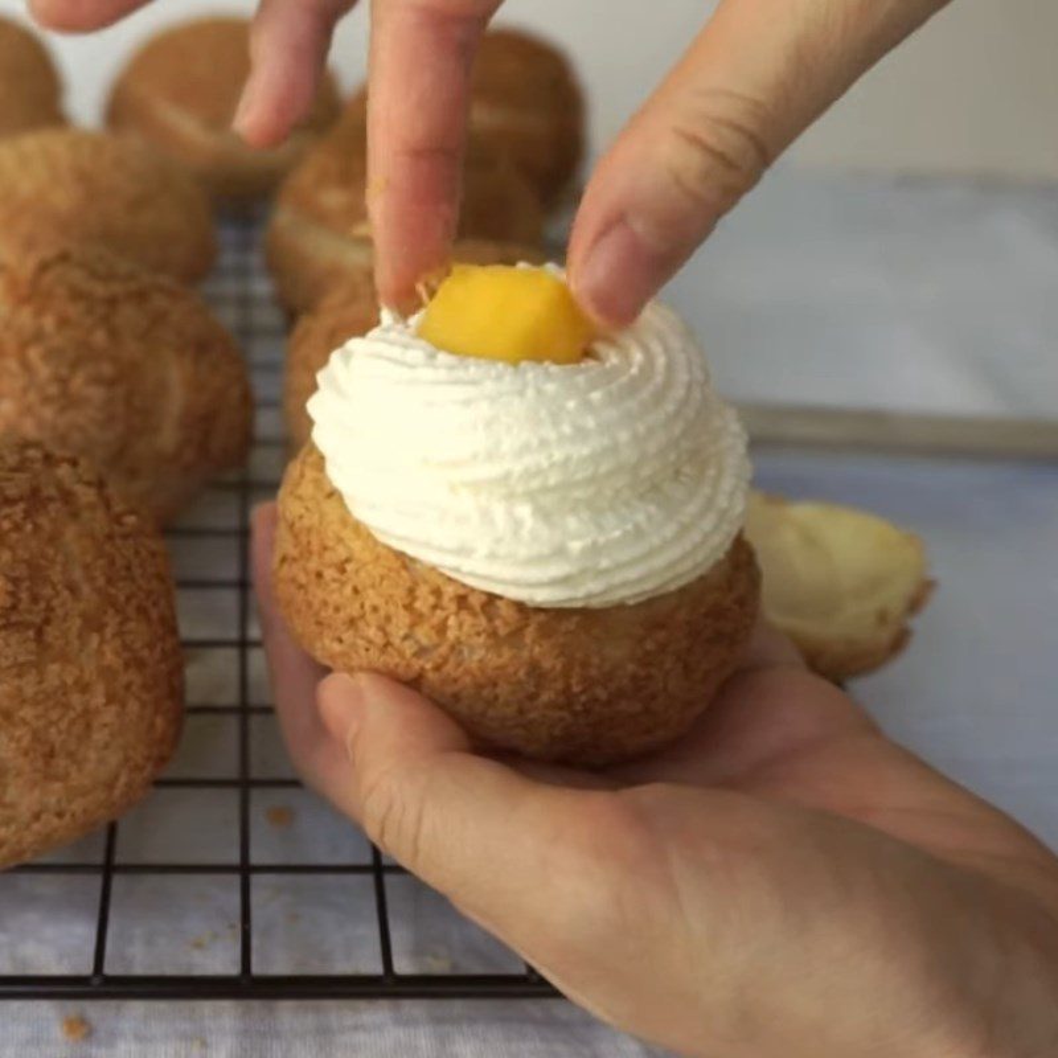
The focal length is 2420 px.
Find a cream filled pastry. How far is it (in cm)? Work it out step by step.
Position in the image: (527, 524)
Endpoints: (308, 405), (741, 647)
Span in the image = sqrt((741 - 308)^2 + (647 - 405)^2) = 496 px
Actual span: about 7.6 cm
Distance = focal length * actual span / span in the image = 2420 * 7.6 / 496 = 37.1 cm
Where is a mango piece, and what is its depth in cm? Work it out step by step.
Position in the image: (507, 315)
Endpoints: (426, 307), (591, 325)
Span in the image = sqrt((591 - 426)^2 + (325 - 307)^2) = 166 px
Actual span: about 2.5 cm
Distance = focal length * actual span / span in the image = 2420 * 2.5 / 166 = 36.4 cm
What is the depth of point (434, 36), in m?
0.40
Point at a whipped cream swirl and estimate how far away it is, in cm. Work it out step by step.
Position in the image: (538, 462)
Endpoints: (312, 434), (745, 489)
Span in the image = sqrt((745 - 312)^2 + (489 - 434)^2) = 436 px
Actual span: about 6.6 cm
Distance = focal length * actual span / span in the image = 2420 * 6.6 / 436 = 36.6 cm
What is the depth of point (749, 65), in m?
0.33
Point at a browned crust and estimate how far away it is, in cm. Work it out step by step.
Position in the image: (505, 638)
Endpoints: (275, 574), (716, 689)
Span in the image = sqrt((716 - 275)^2 + (689 - 574)^2) = 456 px
Actual span: about 7.1 cm
Distance = focal length * actual span / span in the image = 2420 * 7.1 / 456 = 37.7 cm
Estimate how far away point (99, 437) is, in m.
0.45
